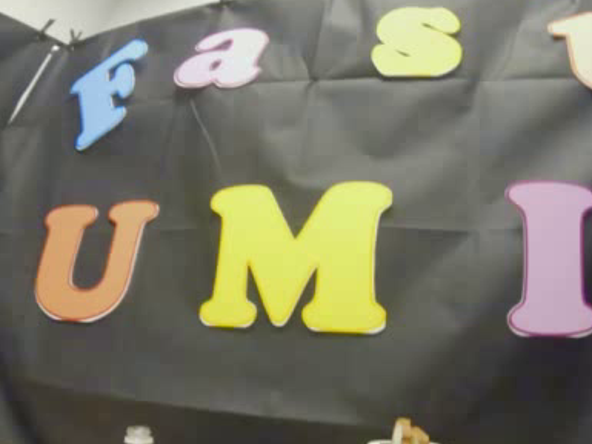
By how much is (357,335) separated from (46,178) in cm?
99.6

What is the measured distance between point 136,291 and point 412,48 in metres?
0.868

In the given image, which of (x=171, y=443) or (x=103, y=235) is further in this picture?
(x=103, y=235)

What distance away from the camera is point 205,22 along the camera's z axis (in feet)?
4.399

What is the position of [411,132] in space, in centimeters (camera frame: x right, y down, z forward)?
(22.4, -21.5, 98.2)

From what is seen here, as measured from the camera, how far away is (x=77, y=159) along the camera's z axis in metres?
1.252

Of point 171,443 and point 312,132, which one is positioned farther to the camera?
point 312,132

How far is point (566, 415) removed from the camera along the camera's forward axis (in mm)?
670

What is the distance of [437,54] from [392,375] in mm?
810

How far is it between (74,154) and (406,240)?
939 mm

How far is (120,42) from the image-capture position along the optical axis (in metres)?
1.437

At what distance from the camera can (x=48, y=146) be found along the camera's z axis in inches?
52.08

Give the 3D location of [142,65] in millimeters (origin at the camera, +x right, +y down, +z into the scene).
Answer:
(-456, -543, 1335)

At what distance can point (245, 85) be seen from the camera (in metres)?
1.169

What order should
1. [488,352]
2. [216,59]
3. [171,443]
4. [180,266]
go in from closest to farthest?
[488,352], [171,443], [180,266], [216,59]

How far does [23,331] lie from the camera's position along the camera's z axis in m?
1.077

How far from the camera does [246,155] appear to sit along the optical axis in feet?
3.523

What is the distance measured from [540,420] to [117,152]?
1.168m

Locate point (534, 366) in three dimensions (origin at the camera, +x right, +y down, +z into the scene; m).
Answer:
(0.398, 0.262, 0.721)

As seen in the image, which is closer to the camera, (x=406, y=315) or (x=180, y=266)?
(x=406, y=315)

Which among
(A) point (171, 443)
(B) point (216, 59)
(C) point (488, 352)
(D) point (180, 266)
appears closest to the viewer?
(C) point (488, 352)

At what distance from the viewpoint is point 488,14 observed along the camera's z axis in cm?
107.7

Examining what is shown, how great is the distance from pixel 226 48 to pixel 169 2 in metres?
0.477
